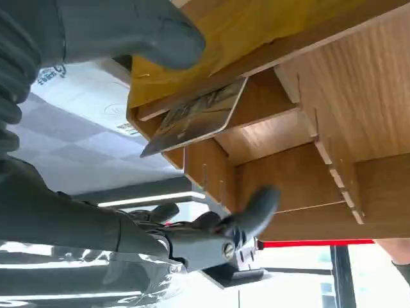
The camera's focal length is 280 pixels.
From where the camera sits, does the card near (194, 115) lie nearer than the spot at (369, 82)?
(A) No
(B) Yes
B
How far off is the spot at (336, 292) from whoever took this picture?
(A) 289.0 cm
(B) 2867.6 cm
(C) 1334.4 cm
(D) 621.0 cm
A
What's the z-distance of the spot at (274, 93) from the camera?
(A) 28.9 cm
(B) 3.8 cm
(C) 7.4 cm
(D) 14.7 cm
D
